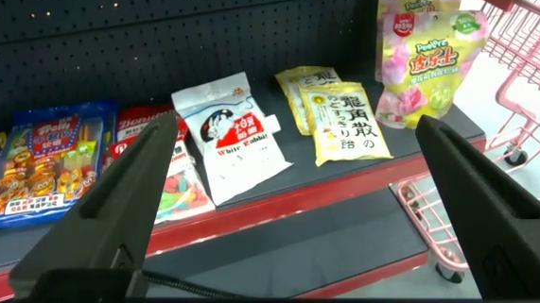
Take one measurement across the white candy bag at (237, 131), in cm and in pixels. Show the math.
Physical size ≈ 14.5 cm
Opposite edges: (198, 148), (274, 117)
Size in the image = sqrt((274 - 198)^2 + (148 - 117)^2) = 82 px
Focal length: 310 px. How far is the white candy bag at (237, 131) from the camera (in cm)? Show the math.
Distance = focal length * physical size / size in the image = 310 * 14.5 / 82 = 54.8 cm
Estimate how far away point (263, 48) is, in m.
0.631
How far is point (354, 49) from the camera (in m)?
0.702
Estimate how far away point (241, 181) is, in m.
0.485
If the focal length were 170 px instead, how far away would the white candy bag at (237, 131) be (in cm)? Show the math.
Distance = focal length * physical size / size in the image = 170 * 14.5 / 82 = 30.1 cm
